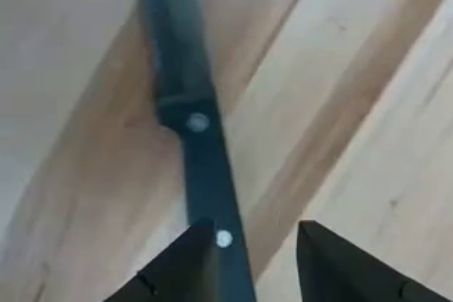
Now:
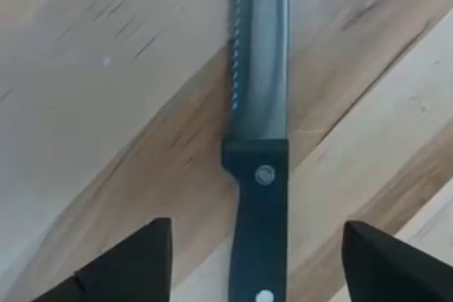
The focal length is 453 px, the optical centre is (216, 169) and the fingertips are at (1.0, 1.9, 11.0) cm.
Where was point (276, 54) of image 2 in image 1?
[190, 2]
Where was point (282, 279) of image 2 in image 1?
[236, 218]
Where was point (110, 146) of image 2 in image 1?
[50, 124]
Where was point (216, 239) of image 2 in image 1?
[170, 190]
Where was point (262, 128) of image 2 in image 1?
[190, 80]
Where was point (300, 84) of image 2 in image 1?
[217, 29]
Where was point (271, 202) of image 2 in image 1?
[212, 148]
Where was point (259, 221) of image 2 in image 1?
[206, 168]
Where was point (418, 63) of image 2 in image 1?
out of view
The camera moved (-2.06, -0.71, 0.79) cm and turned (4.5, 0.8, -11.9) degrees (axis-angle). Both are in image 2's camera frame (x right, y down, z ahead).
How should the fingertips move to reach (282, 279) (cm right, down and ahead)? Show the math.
Match in image 1: (236, 218)
Lens distortion: small
Corrected for the turn = (236, 218) rotated by (-4.5, -0.8, 11.9) degrees = (216, 257)
Parallax in x = 216 - 282 = -66 px
Pixels from centre = 216 - 216 = 0 px
Depth = (focal length * move right - pixels from centre * move ahead) / parallax = (453 * (-2.06) - 0 * 0.79) / (-66) = (-933.18 - 0) / (-66) = -933.18 / (-66) = 14.1 cm
Right of the camera = (x - centre x) * depth / focal length = (282 - 216) * 14.1 / 453 = 2.1 cm
Down from the camera = (y - centre y) * depth / focal length = (279 - 169) * 14.1 / 453 = 3.4 cm
Offset = (right, down, depth) - fingertips = (2.1, 3.4, 14.1) - (1.0, 1.9, 11.0) = (1.1, 1.5, 3.1) cm
Between the fingers? no
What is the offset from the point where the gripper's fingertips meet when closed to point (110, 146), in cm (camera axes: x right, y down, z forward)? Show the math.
Match in image 1: (50, 124)
Lens distortion: small
Corrected for the turn = (50, 124) rotated by (-4.5, -0.8, 11.9) degrees = (53, 126)
Parallax in x = 53 - 110 = -57 px
Pixels from centre = 53 - 216 = -163 px
Depth = (focal length * move right - pixels from centre * move ahead) / parallax = (453 * (-2.06) - (-163) * 0.79) / (-57) = (-933.18 - (-128.77)) / (-57) = -804.41 / (-57) = 14.1 cm
Right of the camera = (x - centre x) * depth / focal length = (110 - 216) * 14.1 / 453 = -3.3 cm
Down from the camera = (y - centre y) * depth / focal length = (146 - 169) * 14.1 / 453 = -0.7 cm
Offset = (right, down, depth) - fingertips = (-3.3, -0.7, 14.1) - (1.0, 1.9, 11.0) = (-4.3, -2.6, 3.1) cm
Between the fingers? no
